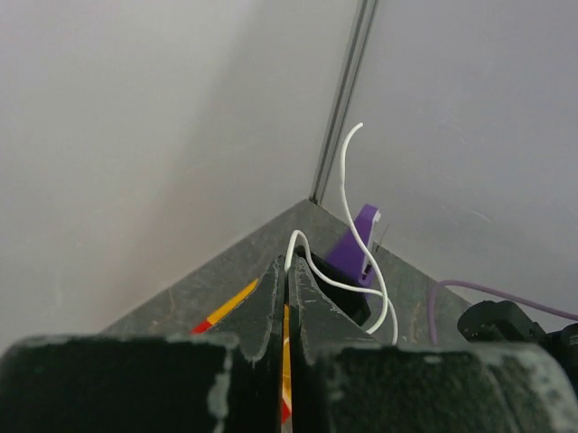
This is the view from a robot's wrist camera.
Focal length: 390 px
1. Where along the depth axis is the point at (326, 258), counting from the camera, in mm? Just the number.
740
2. Please report the distance between the lens and the point at (23, 178). Report lengths in mm. Just the number.
416
3. Which of the point at (473, 263) and the point at (324, 208) is the camera farther from?
point at (324, 208)
4. For this image, determine the depth of the point at (516, 178). Report lengths in mm. Just the number.
706
